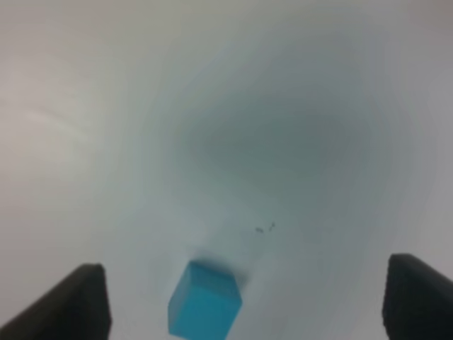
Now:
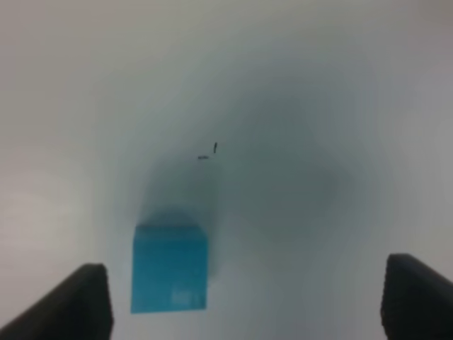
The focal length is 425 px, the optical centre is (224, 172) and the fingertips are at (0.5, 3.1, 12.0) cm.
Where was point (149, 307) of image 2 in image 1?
[183, 335]
